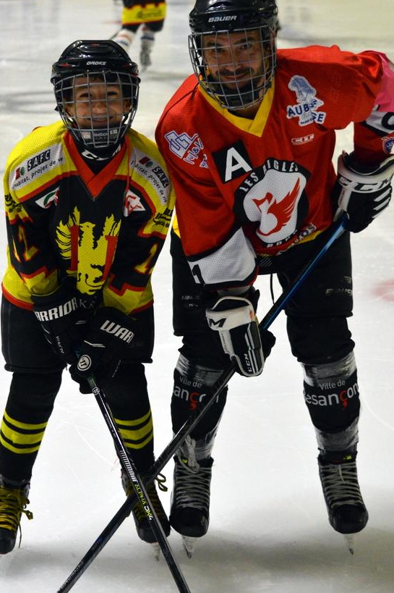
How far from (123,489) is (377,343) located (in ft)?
4.23

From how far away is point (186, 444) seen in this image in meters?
3.46

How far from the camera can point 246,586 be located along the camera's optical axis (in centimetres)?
312

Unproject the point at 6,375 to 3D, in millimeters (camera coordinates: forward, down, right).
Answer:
(4514, 202, -488)

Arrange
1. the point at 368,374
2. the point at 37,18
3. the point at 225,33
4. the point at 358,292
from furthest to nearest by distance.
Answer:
the point at 37,18 > the point at 358,292 > the point at 368,374 > the point at 225,33

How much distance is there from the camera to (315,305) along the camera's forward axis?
3293mm

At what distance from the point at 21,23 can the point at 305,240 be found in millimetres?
13601

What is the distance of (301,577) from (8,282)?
2.50 feet

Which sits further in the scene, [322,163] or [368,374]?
[368,374]

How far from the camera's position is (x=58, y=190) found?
9.91ft

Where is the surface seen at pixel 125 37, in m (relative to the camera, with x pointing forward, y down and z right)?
(12.08, -1.78, -0.49)

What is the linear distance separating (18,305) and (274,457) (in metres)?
0.82

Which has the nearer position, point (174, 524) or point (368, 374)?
point (174, 524)

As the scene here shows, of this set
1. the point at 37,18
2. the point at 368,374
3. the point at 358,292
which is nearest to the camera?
the point at 368,374

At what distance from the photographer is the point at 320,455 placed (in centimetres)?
347

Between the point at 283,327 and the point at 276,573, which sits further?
the point at 283,327

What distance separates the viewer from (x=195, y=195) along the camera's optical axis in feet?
10.2

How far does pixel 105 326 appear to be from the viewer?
310 centimetres

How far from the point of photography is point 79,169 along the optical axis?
9.92 feet

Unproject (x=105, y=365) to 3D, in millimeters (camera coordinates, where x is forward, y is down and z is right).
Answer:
(3112, 121, -162)

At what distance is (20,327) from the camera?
323 centimetres

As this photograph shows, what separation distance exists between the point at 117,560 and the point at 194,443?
0.31 metres

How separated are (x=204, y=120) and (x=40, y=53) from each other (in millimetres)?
10279
